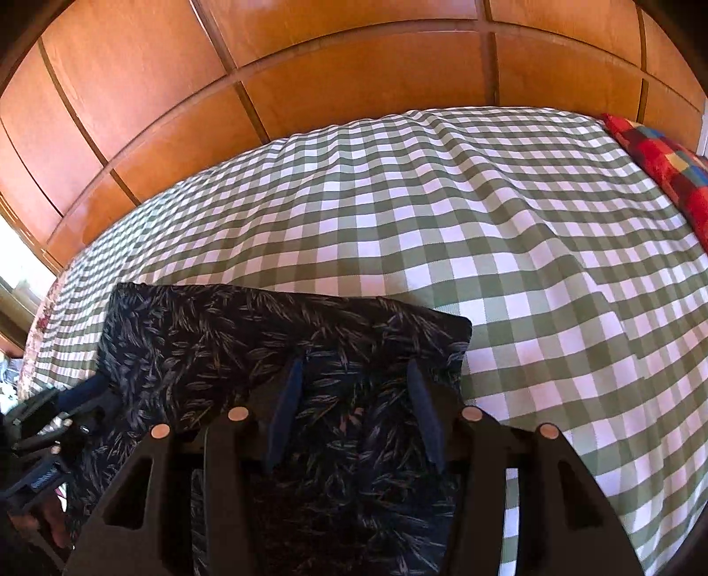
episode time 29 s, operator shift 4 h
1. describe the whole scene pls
Black gripper fingers are at a dark cloth with a light leaf-like pattern, over a green-and-white checked bed cover. Brown panels run along the far side, and a red multicoloured cloth sits at the right edge. Part of another black gripper shows at the lower left.
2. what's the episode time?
The episode time is 29 s.
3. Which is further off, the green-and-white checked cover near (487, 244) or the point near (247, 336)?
In this photo, of the green-and-white checked cover near (487, 244) and the point near (247, 336), the more distant one is the green-and-white checked cover.
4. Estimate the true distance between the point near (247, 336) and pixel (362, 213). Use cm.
A straight line from the point near (247, 336) to pixel (362, 213) would be 13cm long.
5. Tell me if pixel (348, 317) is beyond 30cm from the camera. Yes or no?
no
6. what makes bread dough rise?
Usually yeast, which gives off gas.
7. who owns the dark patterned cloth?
Can't tell from the photo.
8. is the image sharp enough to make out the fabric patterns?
Yes, the fabric patterns are clear enough to make out.
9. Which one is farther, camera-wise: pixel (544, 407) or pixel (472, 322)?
Of pixel (544, 407) and pixel (472, 322), the more remote from the camera is pixel (472, 322).
